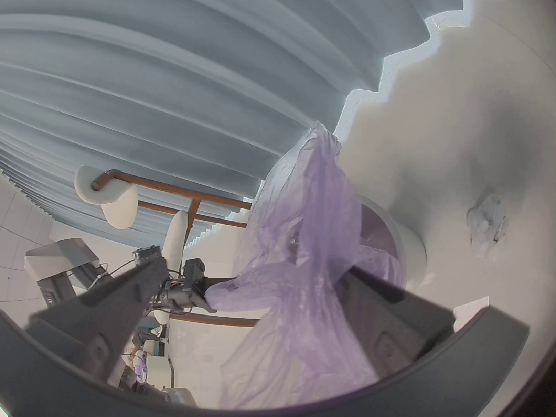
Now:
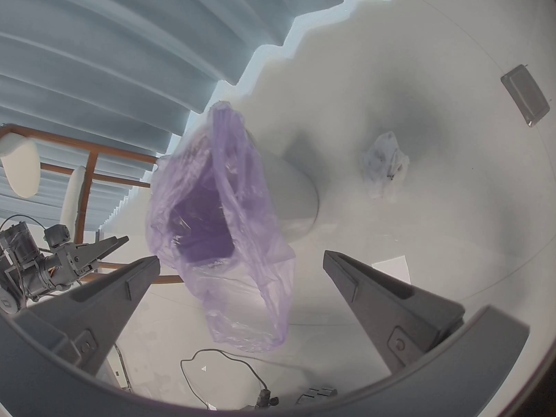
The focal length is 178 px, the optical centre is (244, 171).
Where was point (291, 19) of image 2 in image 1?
[381, 60]
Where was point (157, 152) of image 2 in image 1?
[245, 196]
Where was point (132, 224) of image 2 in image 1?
[217, 255]
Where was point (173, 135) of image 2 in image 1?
[262, 181]
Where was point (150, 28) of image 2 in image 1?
[247, 84]
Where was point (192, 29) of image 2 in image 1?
[286, 82]
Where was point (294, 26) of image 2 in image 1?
[385, 67]
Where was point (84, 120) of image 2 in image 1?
[179, 165]
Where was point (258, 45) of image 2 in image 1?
[350, 90]
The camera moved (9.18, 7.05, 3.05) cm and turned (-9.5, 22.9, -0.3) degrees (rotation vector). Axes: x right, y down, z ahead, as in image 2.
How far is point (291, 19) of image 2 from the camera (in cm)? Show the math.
Match in image 1: (381, 60)
Lens distortion: too large to triangulate
Depth by eye ≈ 48.6 cm
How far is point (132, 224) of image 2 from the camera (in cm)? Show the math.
Match in image 1: (217, 255)
Lens distortion: too large to triangulate
Depth by eye ≈ 126.7 cm
